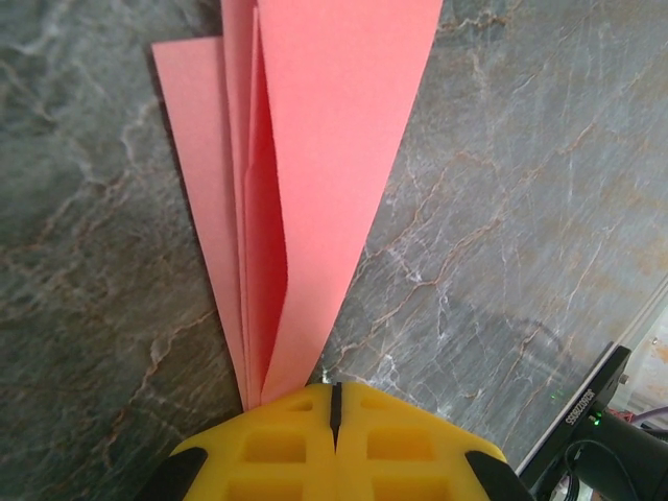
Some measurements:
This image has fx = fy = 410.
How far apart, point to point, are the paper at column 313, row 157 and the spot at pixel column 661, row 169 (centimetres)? roughly 26.5 centimetres
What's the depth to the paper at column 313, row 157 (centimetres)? roughly 6.6 centimetres
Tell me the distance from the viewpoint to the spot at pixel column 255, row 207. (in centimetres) roughly 6.2 centimetres
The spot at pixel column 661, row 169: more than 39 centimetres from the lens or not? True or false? false
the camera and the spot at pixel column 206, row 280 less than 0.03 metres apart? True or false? false
